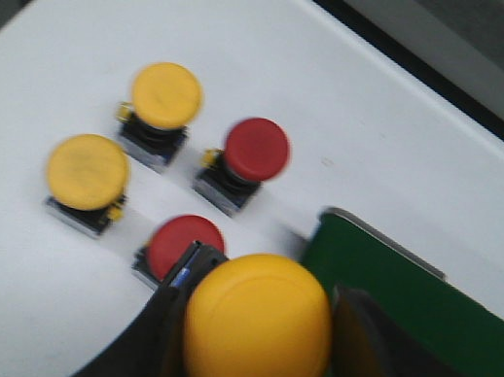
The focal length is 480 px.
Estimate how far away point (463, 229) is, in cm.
37.6
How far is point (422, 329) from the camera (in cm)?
26.5
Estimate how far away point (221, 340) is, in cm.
10.7
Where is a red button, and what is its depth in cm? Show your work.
Location: (257, 154)
Opposite edges: (234, 126), (278, 171)
Apparent size = sqrt((278 - 234)^2 + (171 - 126)^2) = 63 px
Actual size: about 3.4 cm
Depth = focal length * actual size / apparent size = 480 * 3.4 / 63 = 25.9 cm
